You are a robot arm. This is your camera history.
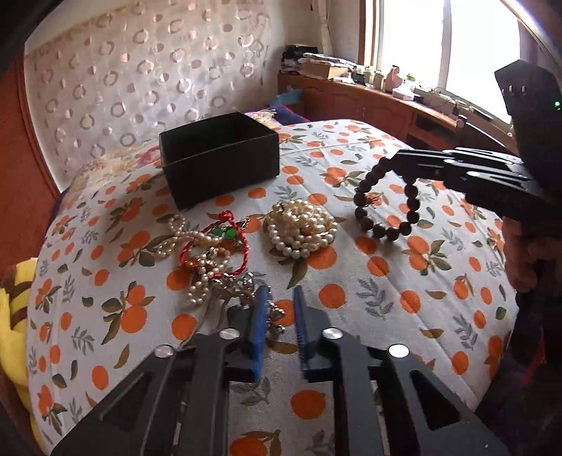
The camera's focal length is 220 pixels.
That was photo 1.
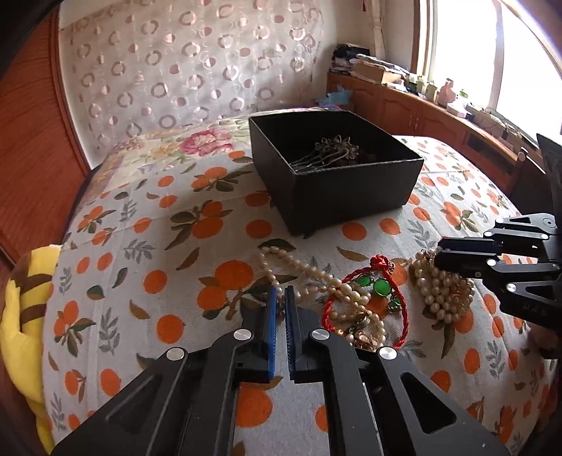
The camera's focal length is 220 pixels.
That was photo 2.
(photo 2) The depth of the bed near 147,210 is 19.5 cm.
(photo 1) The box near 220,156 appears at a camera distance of 19.9 cm.
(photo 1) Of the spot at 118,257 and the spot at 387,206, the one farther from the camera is the spot at 387,206.
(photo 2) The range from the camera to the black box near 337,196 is 14.9 cm.
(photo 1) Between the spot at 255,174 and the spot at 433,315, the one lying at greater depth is the spot at 255,174.
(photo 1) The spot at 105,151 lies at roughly 139.1 cm from the camera.
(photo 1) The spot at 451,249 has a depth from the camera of 18.1 cm.
